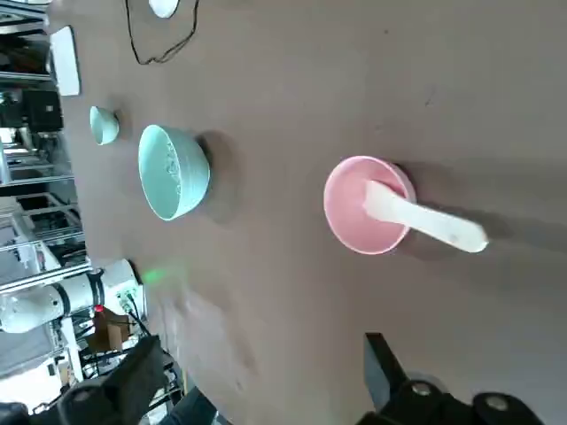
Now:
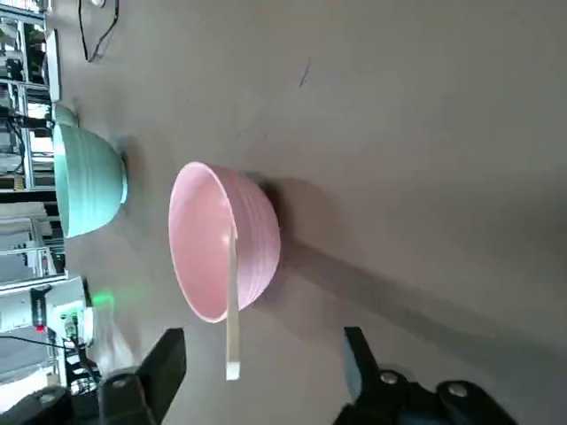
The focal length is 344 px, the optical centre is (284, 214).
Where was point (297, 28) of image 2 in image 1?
[423, 69]
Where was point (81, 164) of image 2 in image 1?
[187, 158]
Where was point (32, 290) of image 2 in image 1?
[87, 275]
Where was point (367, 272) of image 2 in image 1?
[480, 212]
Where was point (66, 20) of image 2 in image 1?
[95, 21]
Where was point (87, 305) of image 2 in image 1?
[138, 283]
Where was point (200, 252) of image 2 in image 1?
[344, 214]
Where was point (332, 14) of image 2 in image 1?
[454, 65]
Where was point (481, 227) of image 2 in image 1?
[555, 182]
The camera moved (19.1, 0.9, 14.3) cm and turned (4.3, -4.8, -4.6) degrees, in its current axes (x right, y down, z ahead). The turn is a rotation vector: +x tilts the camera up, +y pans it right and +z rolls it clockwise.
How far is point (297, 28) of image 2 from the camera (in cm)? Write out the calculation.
Match in image 1: (423, 69)
Lens distortion: small
Corrected for the turn = (423, 69) rotated by (-4.3, 4.8, 4.6) degrees = (464, 106)
Disparity in x = 464 - 297 = 167 px
Pixels from centre = 464 - 284 = 180 px
Depth = (focal length * move right - pixels from centre * move ahead) / disparity = (344 * 19.1 - 180 * 14.3) / 167 = (6570.4 - 2574) / 167 = 3996.4 / 167 = 23.9 cm
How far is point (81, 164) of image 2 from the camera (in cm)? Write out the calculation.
Match in image 1: (187, 158)
Lens distortion: small
Corrected for the turn = (187, 158) rotated by (-4.3, 4.8, 4.6) degrees = (222, 179)
Disparity in x = 222 - 81 = 141 px
Pixels from centre = 222 - 284 = -62 px
Depth = (focal length * move right - pixels from centre * move ahead) / disparity = (344 * 19.1 - (-62) * 14.3) / 141 = (6570.4 - (-886.6)) / 141 = 7457 / 141 = 52.9 cm
